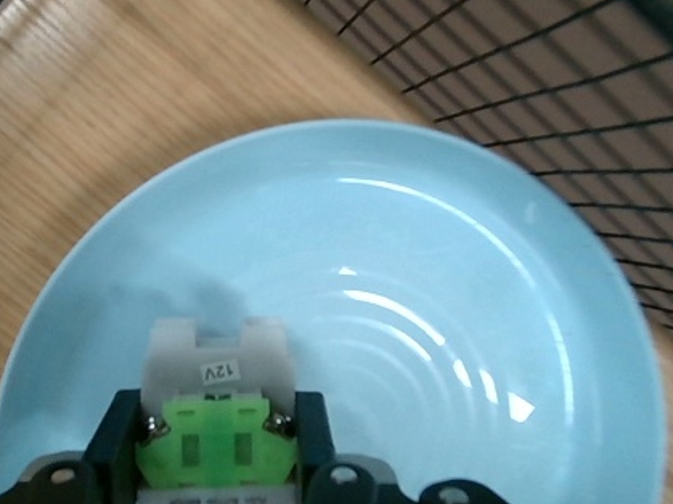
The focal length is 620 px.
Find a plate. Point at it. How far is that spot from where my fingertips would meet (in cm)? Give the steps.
Where the fingertips would meet: at (218, 449), depth ≈ 16.4 cm
Plate: at (468, 331), depth ≈ 18.0 cm
Forward = object depth − fingertip depth = 18.0 − 16.4 = 1.6 cm
Right of the fingertips ≈ 7.1 cm
Down from the fingertips ≈ -2.8 cm
Straight-line distance = √(forward² + right² + down²) = √(1.6² + 7.1² + (-2.8)²) = 7.8 cm
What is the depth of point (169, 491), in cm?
14.5
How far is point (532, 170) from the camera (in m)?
0.250
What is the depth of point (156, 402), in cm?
15.2
